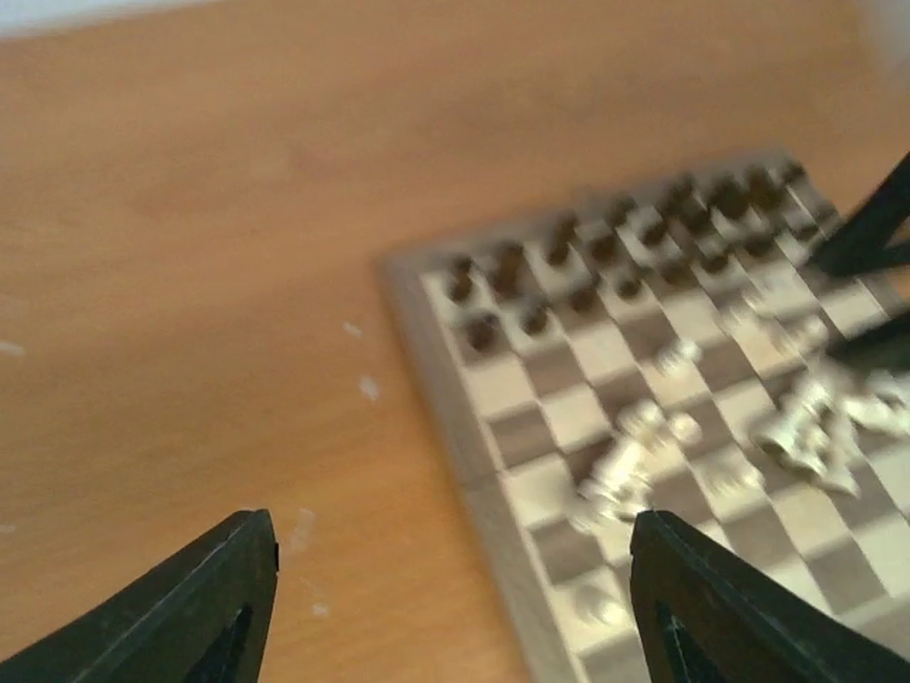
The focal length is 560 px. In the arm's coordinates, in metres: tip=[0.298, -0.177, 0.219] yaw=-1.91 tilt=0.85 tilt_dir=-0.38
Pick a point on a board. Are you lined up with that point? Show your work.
Board: pixel (526, 404)
Going straight down, the gripper lands at: (435, 576)
Offset right in the picture ≈ 0.048 m
Offset up in the picture ≈ 0.085 m
Picture right, in the arm's axes = (cos(yaw), sin(yaw)) = (cos(-1.91), sin(-1.91)) = (-0.333, -0.943)
Picture up, in the arm's axes = (-sin(yaw), cos(yaw)) = (0.943, -0.333)
Move = offset right × picture right + offset up × picture up = 0.048 × (-0.333, -0.943) + 0.085 × (0.943, -0.333) = (0.064, -0.074) m
New position = tip + move = (0.298, -0.177) + (0.064, -0.074) = (0.362, -0.251) m
Distance to move = √(0.064² + (-0.074)²) = 0.098 m
Lined up (within 0.02 m)? 0.098 ≥ 0.02, so no
